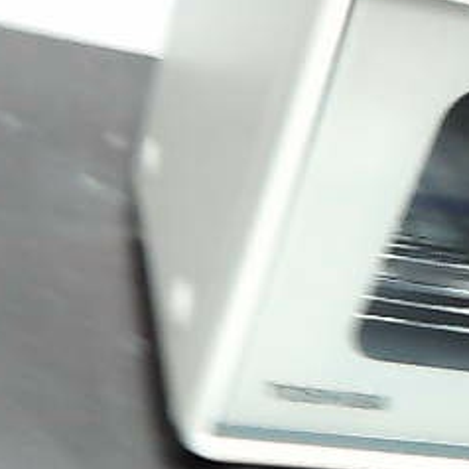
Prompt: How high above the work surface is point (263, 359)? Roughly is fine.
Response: Its height is 7 cm.

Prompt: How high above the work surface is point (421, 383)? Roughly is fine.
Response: Its height is 6 cm.

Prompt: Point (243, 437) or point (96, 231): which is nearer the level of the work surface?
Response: Point (96, 231) is lower.

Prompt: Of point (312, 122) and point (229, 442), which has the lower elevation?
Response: Point (229, 442) is lower.

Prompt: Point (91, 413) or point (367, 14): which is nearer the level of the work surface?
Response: It's point (91, 413).

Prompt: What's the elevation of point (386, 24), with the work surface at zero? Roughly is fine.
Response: Its height is 16 cm.

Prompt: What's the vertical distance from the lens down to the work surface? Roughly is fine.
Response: The camera is at 20 cm.

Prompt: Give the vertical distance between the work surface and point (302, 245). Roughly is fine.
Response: Its height is 10 cm.

